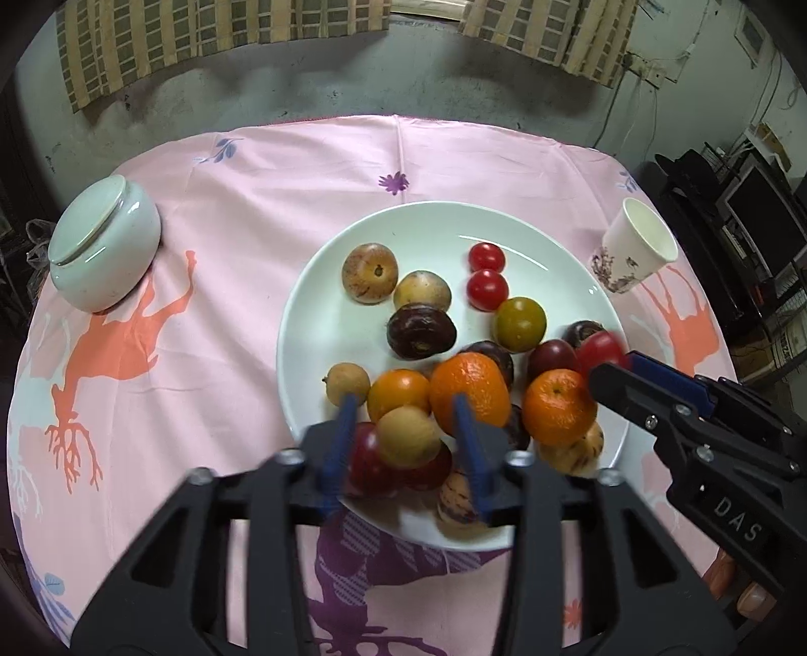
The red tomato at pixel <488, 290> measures 3.2 centimetres across.
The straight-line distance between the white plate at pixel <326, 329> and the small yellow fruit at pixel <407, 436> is 11.2 centimetres.
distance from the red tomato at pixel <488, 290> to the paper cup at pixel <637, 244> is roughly 14.1 centimetres
